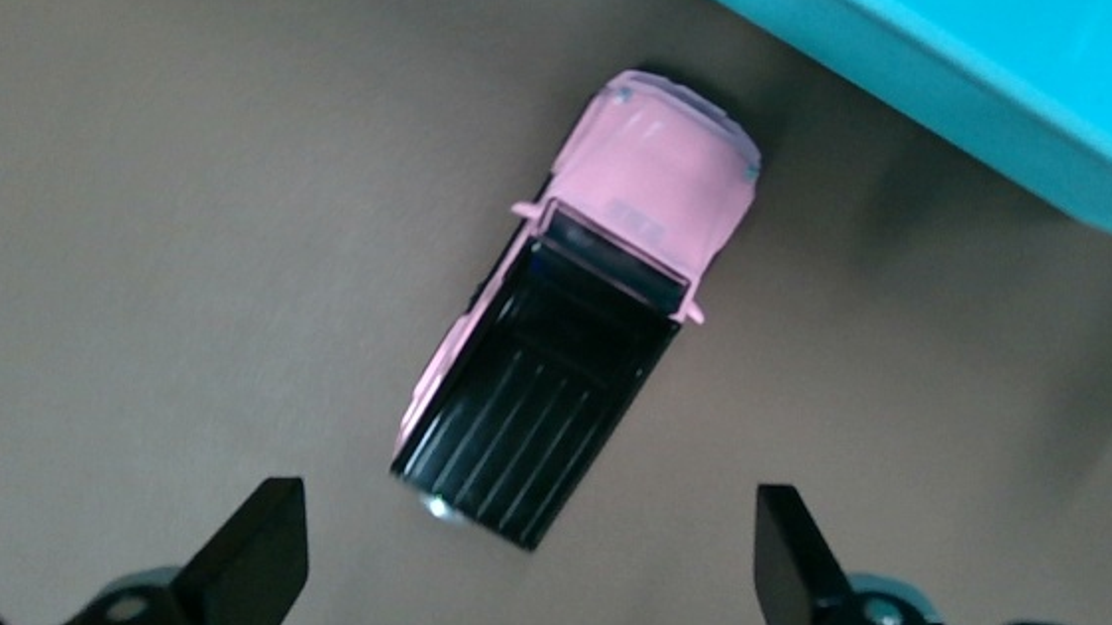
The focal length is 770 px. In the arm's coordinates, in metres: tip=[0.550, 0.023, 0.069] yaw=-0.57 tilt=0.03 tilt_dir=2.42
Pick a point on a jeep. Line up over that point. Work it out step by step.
Jeep: pixel (585, 306)
Where the gripper would land: (547, 441)
Offset right in the image ≈ 0.010 m
Offset up in the image ≈ 0.035 m
Image right, in the arm's axes = (cos(yaw), sin(yaw)) = (cos(-0.57), sin(-0.57)) = (0.842, -0.540)
Image up, in the arm's axes = (-sin(yaw), cos(yaw)) = (0.540, 0.842)
Move = offset right * image right + offset up * image up = 0.010 * (0.842, -0.540) + 0.035 * (0.540, 0.842) = (0.027, 0.024) m
Goal = tip + move = (0.550, 0.023) + (0.027, 0.024) = (0.577, 0.047) m
Length of the move = sqrt(0.027^2 + 0.024^2) = 0.036 m
Lined up before the move (within 0.02 m)? 0.036 >= 0.02, so no
